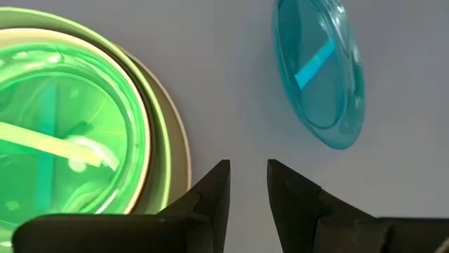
* **lateral move to align with the translucent green plate near (x=63, y=133):** 15 cm left.
* **the translucent green plate near (x=63, y=133) forward separation from the gripper tips along the approach axis:** 8 cm.
